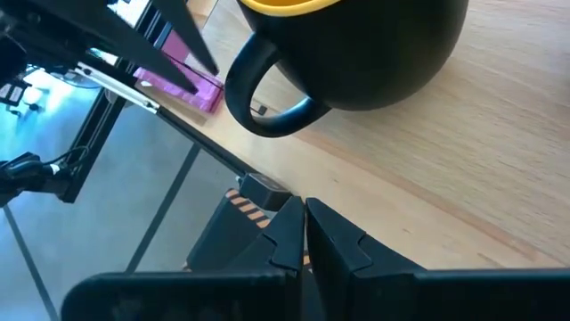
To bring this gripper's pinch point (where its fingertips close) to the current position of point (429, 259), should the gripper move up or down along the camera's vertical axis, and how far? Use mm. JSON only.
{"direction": "down", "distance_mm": 78}

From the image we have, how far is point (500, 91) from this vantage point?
6.24 inches

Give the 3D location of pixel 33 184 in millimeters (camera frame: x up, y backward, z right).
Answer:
(-46, -533, -465)

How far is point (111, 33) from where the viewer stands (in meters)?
0.123

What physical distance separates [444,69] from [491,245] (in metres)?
0.180

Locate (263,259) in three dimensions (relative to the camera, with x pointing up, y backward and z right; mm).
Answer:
(-21, -62, -4)

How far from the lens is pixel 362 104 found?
142mm

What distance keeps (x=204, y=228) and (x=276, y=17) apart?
145.9cm

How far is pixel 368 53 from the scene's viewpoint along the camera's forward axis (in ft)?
0.371

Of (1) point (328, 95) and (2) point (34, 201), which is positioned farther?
(2) point (34, 201)

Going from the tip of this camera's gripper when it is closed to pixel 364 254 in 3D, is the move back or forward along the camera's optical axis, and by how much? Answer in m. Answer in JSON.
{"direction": "back", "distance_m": 0.046}

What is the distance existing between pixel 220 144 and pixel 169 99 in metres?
0.160

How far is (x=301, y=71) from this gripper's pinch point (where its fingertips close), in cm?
6.2

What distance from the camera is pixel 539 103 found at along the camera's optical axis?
0.488ft

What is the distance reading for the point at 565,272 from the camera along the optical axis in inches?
1.39

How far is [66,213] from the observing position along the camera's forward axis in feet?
7.029

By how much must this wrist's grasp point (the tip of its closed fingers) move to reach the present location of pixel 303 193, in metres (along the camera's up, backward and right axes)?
(-0.023, -0.251, 0.014)

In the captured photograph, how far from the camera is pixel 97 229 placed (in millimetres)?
1910

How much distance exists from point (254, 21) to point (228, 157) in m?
0.325

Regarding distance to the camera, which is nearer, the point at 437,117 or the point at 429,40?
the point at 429,40

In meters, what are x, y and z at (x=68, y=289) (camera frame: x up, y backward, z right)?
(-0.877, -1.935, -1.455)

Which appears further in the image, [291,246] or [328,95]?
[328,95]

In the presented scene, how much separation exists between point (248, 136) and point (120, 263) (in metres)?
1.731

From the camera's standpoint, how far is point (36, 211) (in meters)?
2.391

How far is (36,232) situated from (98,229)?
88.6 cm

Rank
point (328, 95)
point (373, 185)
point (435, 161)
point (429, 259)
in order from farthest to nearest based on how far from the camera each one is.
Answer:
point (373, 185), point (429, 259), point (435, 161), point (328, 95)

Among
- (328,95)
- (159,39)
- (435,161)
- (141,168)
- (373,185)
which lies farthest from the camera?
(141,168)
